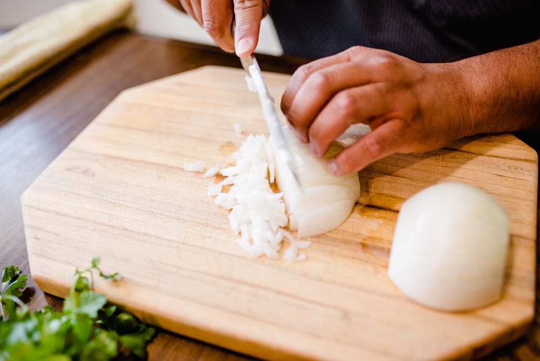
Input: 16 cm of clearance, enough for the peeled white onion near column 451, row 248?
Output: Yes.
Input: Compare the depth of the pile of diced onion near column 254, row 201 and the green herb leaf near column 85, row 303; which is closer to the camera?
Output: Closer: the green herb leaf
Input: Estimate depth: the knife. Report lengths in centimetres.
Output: The depth is 33.1 cm.
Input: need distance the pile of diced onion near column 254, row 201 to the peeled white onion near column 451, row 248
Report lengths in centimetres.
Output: 12.7 cm
